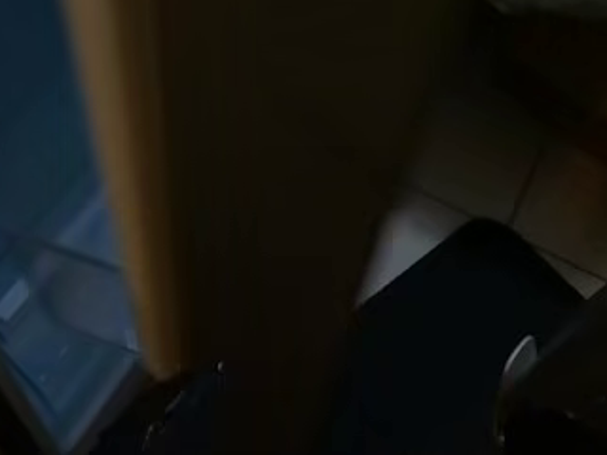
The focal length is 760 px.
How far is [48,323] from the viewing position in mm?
531

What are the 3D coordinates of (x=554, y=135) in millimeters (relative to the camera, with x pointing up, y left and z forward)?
(111, -302, 888)

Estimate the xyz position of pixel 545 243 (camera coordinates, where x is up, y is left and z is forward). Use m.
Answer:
(-0.018, -0.274, 0.830)

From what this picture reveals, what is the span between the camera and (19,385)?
1.693ft

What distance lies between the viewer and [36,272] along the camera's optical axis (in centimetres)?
50.9

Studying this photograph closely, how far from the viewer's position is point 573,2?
0.709 m

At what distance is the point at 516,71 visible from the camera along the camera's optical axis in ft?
2.862

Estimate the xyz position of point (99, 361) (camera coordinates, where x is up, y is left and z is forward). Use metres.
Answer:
(-0.106, 0.159, 0.608)

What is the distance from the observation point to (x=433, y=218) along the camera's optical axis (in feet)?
2.791

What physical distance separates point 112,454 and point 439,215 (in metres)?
0.794

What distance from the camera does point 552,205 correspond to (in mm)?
851

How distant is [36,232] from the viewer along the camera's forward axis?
1.657 ft

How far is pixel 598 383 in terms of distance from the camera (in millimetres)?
330
